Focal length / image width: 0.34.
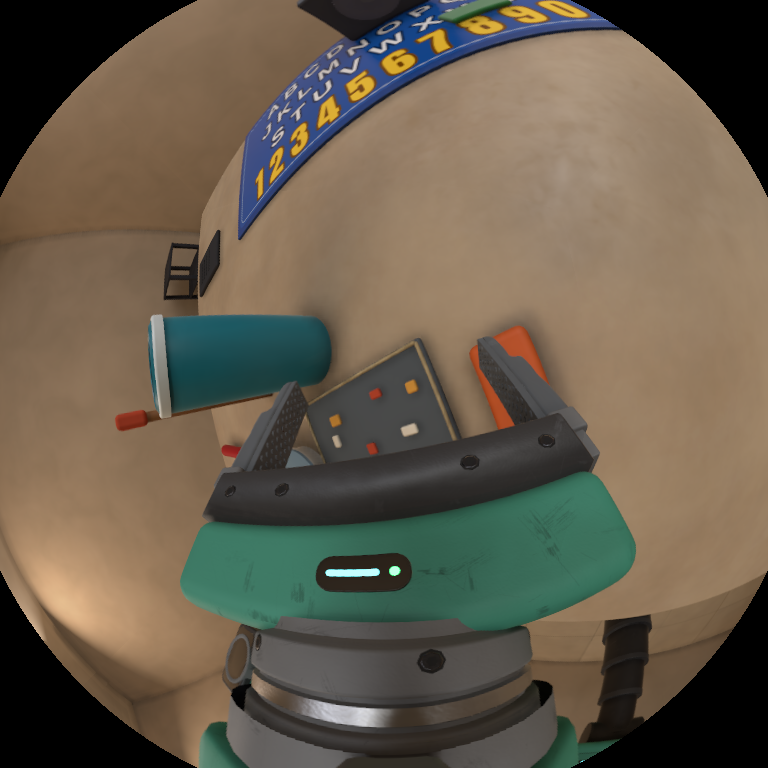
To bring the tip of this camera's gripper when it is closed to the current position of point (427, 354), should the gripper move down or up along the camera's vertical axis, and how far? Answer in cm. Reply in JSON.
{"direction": "up", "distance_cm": 2.2}

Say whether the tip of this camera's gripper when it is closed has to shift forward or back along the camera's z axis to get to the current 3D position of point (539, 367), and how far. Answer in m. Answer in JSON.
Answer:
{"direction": "forward", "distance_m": 0.021}

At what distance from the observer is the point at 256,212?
1.366ft

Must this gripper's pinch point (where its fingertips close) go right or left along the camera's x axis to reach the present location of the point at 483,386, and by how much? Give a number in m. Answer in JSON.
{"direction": "right", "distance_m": 0.081}

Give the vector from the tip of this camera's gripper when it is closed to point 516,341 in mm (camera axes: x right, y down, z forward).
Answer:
(101, -27, 27)

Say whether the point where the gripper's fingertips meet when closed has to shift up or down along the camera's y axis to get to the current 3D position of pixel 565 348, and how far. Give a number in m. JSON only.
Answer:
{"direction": "up", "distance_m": 0.023}

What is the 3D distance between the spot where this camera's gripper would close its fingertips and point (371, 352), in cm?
14.4

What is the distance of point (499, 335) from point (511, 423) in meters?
0.072

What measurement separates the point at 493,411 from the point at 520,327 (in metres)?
0.072

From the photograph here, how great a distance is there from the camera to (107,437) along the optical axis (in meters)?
0.916

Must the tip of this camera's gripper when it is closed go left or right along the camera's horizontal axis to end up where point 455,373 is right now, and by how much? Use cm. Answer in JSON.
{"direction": "right", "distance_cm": 6.5}

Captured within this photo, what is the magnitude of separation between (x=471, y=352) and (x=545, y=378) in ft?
0.215

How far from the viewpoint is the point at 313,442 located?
0.390m

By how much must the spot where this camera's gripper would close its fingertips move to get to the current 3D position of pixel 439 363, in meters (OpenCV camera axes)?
(0.052, -0.014, 0.092)

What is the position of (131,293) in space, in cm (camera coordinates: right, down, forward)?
(-179.3, -64.3, 111.3)

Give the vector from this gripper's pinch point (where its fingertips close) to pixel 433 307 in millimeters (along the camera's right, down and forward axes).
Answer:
(46, -68, 86)

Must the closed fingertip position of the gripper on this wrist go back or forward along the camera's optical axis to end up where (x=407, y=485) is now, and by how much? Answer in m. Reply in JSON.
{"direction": "back", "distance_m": 0.096}

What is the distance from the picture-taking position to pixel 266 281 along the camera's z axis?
41.8 cm

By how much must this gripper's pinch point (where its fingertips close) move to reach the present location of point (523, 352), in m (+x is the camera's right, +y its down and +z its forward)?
(0.106, -0.018, 0.025)

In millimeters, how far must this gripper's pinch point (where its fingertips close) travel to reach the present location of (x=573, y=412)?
104
